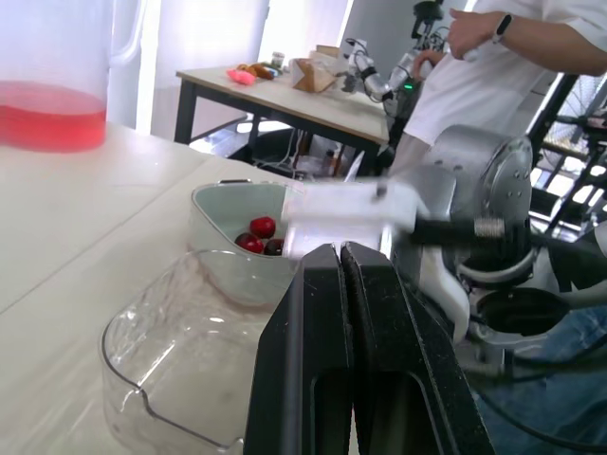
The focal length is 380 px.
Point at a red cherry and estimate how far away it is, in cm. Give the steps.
Location: (262, 227)
Opposite edges: (249, 227), (275, 227)
Size in pixels = 275 - 249 = 26 px
Actual size ≈ 3.1 cm
Distance from the camera = focal length * actual size / size in pixels = 380 * 3.1 / 26 = 45.3 cm
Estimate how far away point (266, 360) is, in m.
0.062
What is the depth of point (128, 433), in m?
0.231
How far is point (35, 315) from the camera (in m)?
0.303
